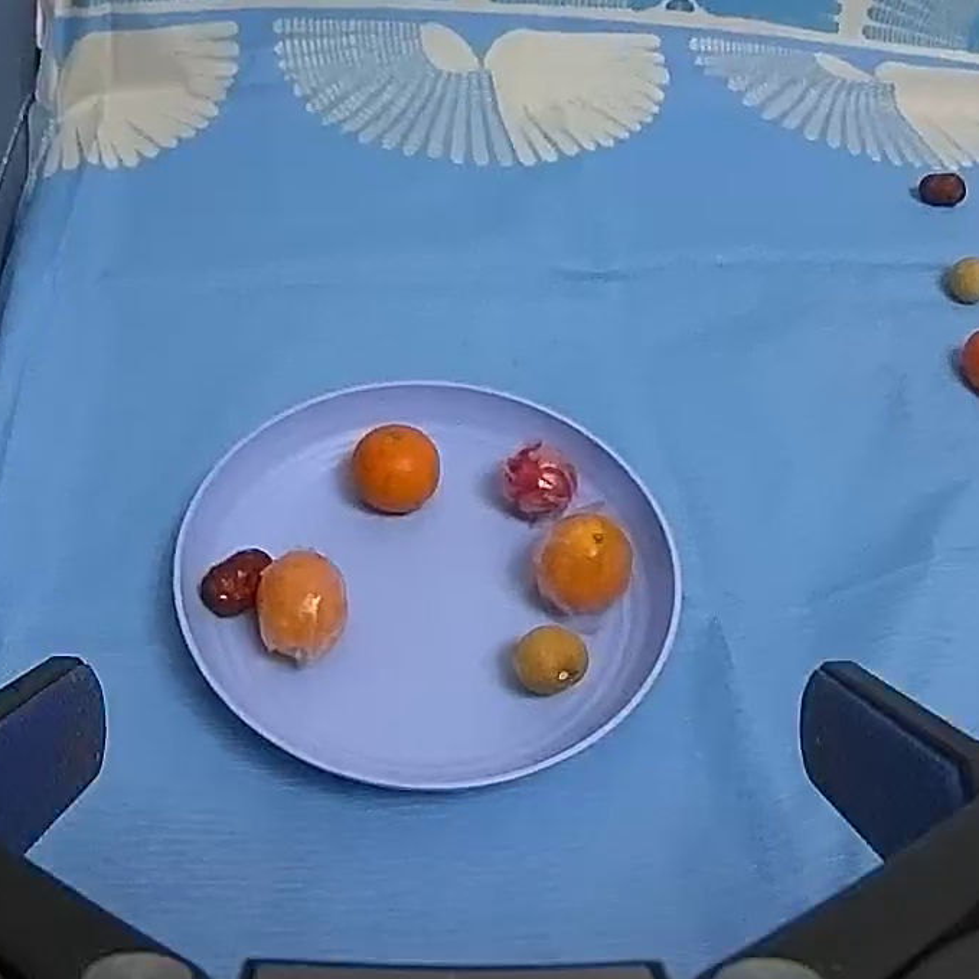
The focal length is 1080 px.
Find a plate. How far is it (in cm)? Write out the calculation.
Location: (415, 705)
Opposite edges: (173, 586), (679, 586)
Apparent size = 679 - 173 = 506 px
Real size ≈ 20.1 cm
Distance from the camera = focal length · real size / apparent size = 1080 · 20.1 / 506 = 42.9 cm
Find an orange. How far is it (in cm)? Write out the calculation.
Location: (391, 464)
Opposite edges: (395, 426), (395, 514)
Apparent size = 514 - 426 = 88 px
Real size ≈ 3.7 cm
Distance from the camera = focal length · real size / apparent size = 1080 · 3.7 / 88 = 45.4 cm
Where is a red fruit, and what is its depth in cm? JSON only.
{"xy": [535, 477], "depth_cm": 45.0}
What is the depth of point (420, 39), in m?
0.724
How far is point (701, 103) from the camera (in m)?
0.711
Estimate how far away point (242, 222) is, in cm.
60.5
